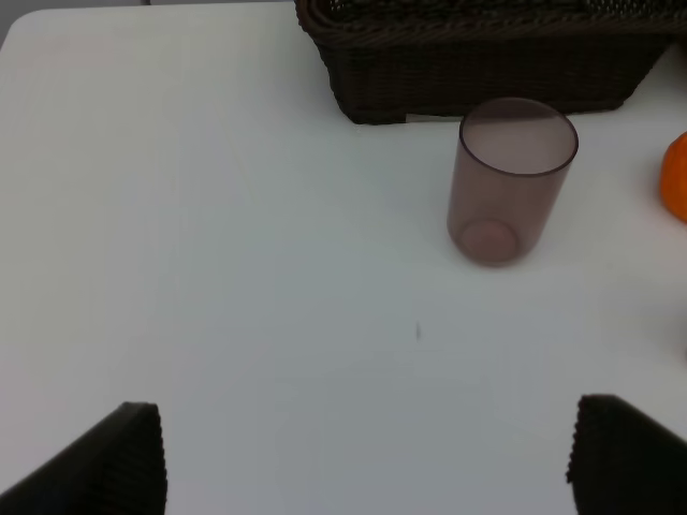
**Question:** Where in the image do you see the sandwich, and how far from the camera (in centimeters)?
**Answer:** I don't see a sandwich.

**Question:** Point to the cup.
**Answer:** (510, 177)

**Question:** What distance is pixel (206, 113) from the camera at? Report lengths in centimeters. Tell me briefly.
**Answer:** Somewhere near 56.3 cm.

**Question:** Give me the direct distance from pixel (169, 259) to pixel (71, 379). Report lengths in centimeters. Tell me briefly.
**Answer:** Straight line: 10.3 cm.

